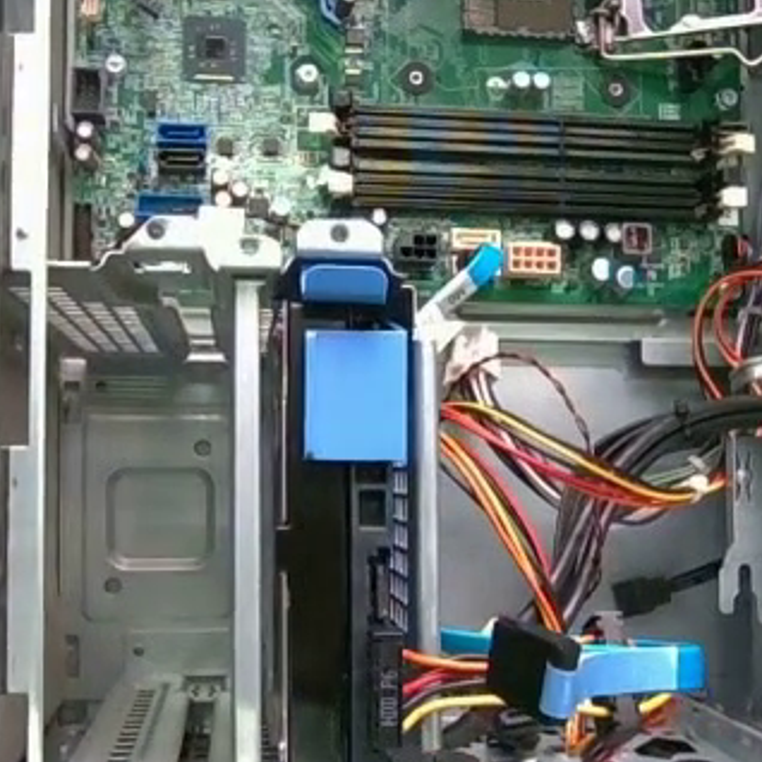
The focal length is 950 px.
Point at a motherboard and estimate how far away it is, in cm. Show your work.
Position in the image: (329, 29)
Opposite edges: (70, 75), (741, 75)
Apparent span = 741 - 70 = 671 px
Actual span ≈ 24.7 cm
Depth = focal length · actual span / apparent span = 950 · 24.7 / 671 = 35.0 cm
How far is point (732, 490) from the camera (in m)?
0.307
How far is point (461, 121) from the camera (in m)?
0.341
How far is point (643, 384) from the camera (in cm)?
36.4
